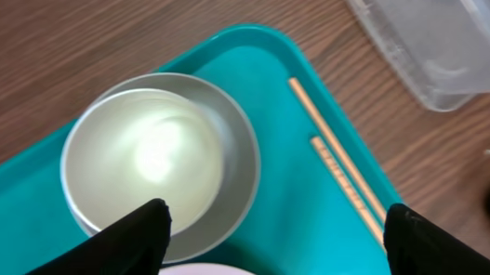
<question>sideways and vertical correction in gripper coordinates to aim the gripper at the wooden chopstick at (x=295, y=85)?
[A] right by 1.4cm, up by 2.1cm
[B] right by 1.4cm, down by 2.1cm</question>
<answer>[B]</answer>
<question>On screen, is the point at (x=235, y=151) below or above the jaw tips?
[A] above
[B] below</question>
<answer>[A]</answer>
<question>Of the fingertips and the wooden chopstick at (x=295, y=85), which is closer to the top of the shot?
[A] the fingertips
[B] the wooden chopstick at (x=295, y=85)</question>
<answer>[B]</answer>
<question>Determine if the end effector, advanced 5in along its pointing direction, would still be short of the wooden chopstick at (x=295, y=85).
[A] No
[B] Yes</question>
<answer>[B]</answer>
